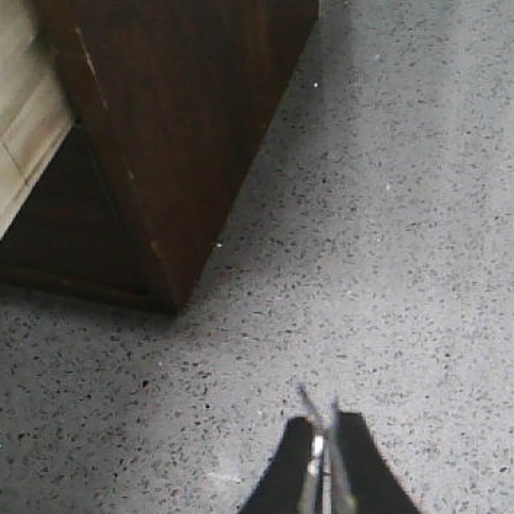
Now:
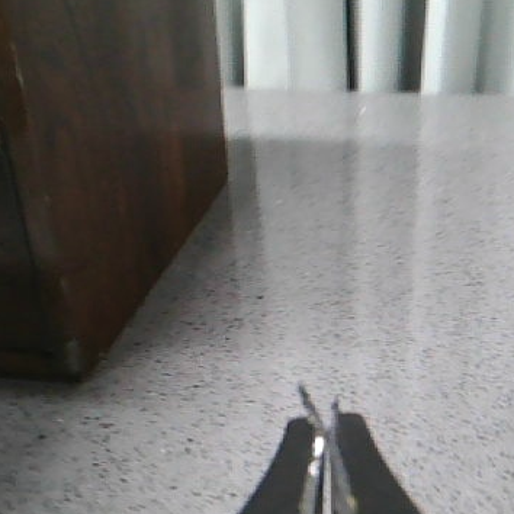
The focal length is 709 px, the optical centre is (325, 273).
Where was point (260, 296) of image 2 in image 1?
[353, 208]
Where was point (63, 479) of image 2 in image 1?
[168, 438]
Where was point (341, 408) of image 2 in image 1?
[437, 373]
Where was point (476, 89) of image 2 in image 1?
out of view
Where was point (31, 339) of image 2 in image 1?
[125, 280]
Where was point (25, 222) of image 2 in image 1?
[110, 192]
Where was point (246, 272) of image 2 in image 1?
[338, 170]
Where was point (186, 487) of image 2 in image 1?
hidden
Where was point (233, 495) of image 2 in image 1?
hidden
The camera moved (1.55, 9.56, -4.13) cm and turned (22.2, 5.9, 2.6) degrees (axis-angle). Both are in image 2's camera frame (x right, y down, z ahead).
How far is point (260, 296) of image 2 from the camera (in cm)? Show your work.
Same point in image 1: (353, 208)
Lens distortion: small
Without the rotation = (353, 208) rotated by (-22.2, -5.9, -2.6) degrees = (282, 490)
Disparity in y = 490 - 296 = 194 px
Pixels from centre = 490 - 273 = 217 px
Depth = (focal length * move down - pixels from centre * move ahead) / disparity = (709 * 9.56 - 217 * (-4.13)) / 194 = (6778.04 - (-896.21)) / 194 = 7674.25 / 194 = 39.6 cm
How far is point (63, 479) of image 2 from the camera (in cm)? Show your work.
Same point in image 1: (168, 438)
Lens distortion: small
Without the rotation = (168, 438) rotated by (-22.2, -5.9, -2.6) degrees = (65, 799)
Disparity in y = 799 - 479 = 320 px
Pixels from centre = 799 - 273 = 526 px
Depth = (focal length * move down - pixels from centre * move ahead) / disparity = (709 * 9.56 - 526 * (-4.13)) / 320 = (6778.04 - (-2172.38)) / 320 = 8950.42 / 320 = 28.0 cm
